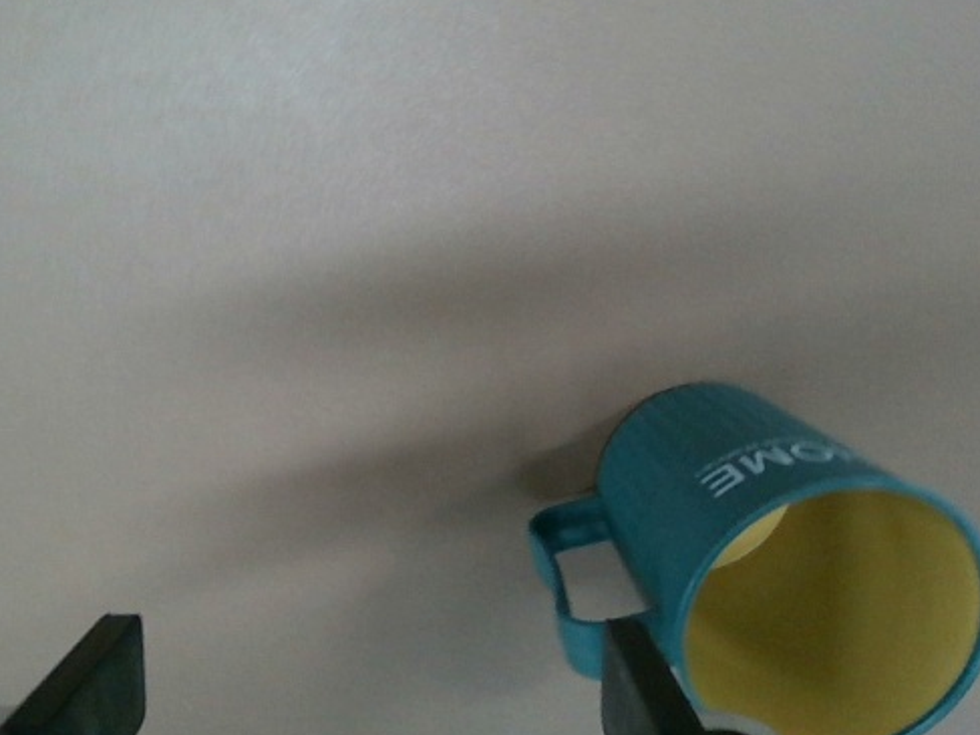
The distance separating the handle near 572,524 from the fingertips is 4.7 in.
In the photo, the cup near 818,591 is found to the right of the gripper.
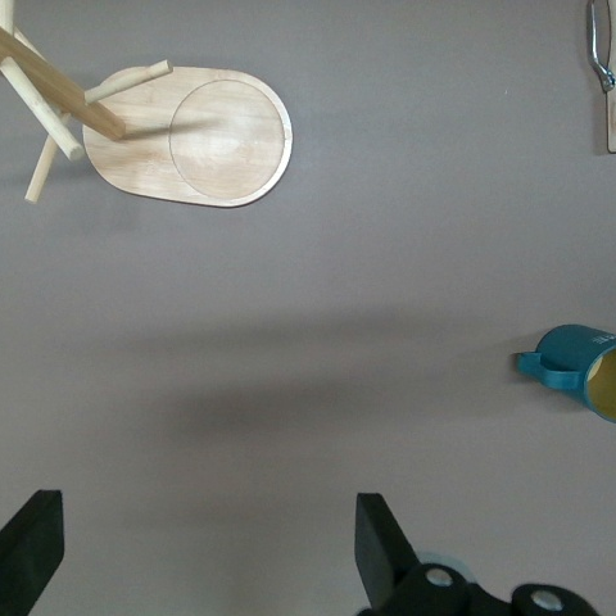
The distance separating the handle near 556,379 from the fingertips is 17.4 in.
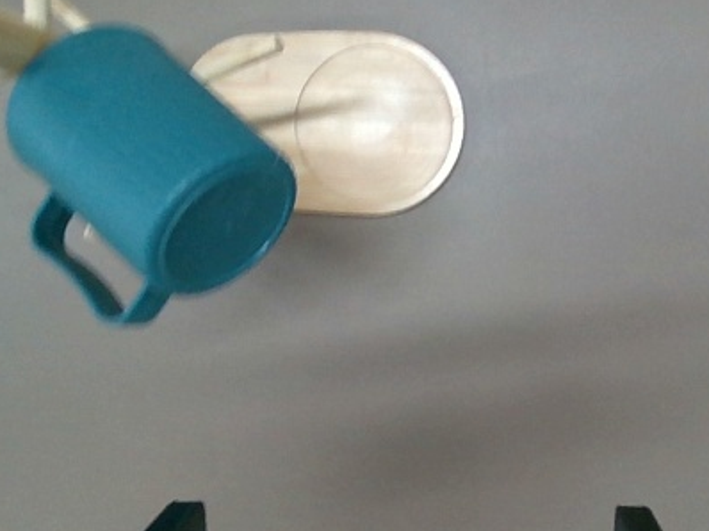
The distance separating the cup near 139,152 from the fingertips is 7.0 in.
